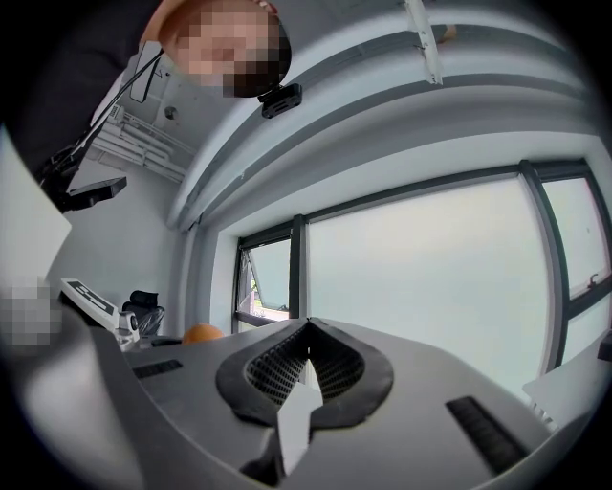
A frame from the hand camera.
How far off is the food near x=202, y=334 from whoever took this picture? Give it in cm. Close to 12.5 centimeters.
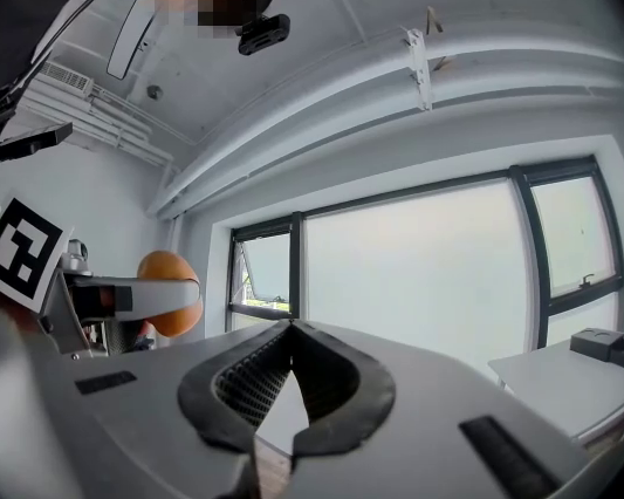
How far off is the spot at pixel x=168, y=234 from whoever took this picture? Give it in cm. Close to 206.7 centimeters.
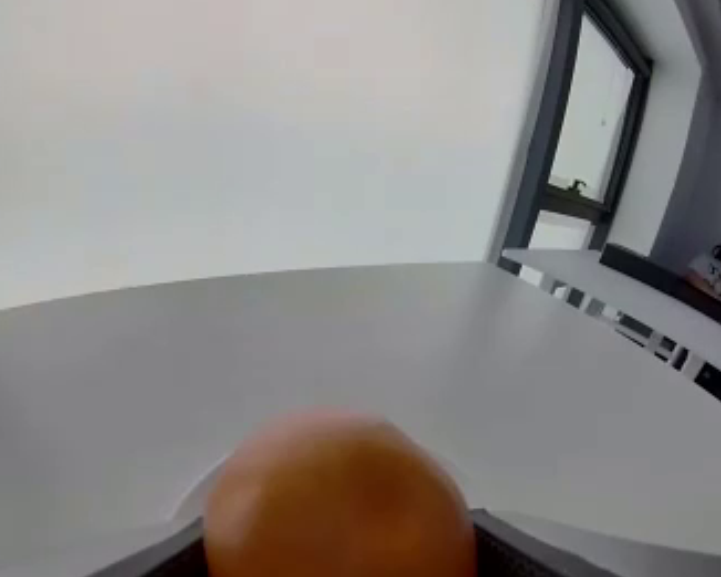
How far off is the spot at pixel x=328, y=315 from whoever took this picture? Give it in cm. Close to 33.4 centimeters.
